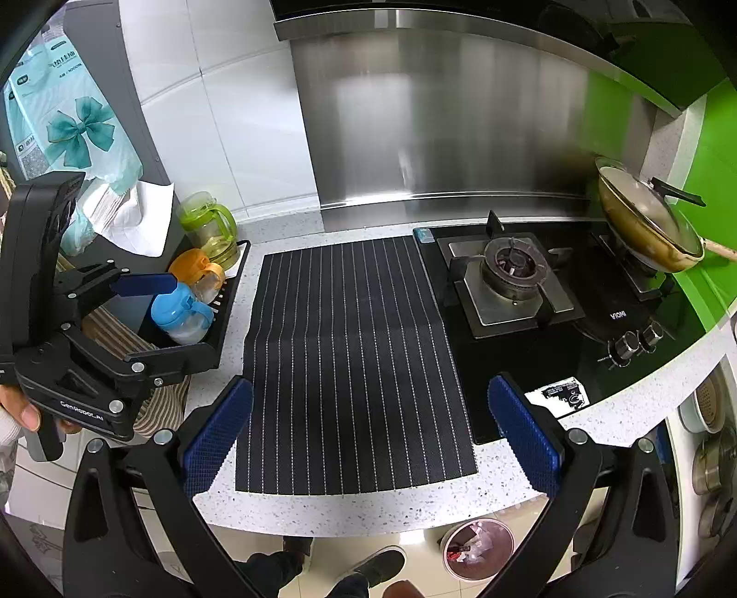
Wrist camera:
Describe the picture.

A wide-angle view of a kitchen counter with a dark striped mat, a gas stove holding a lidded pan, and some jars on a tray, with black gripper parts in the foreground.

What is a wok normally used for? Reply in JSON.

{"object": "wok", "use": "cooking food, such as stir-frying"}

Out of the surface at (164, 175) and the surface at (252, 508), which one is the farther away?

The surface at (164, 175)

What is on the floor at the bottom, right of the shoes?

It is a small pink trash bin with some litter in it.

Give me the depth of the surface at (413, 381). I need it in centimetres.

36.2 cm

is the surface at (447, 491) closer than 12 cm to the camera
Yes or no?

No

If I'm looking through this camera, how far away is the blue bottle seen at (182, 318)? I need it in centimetres.

37.0 cm

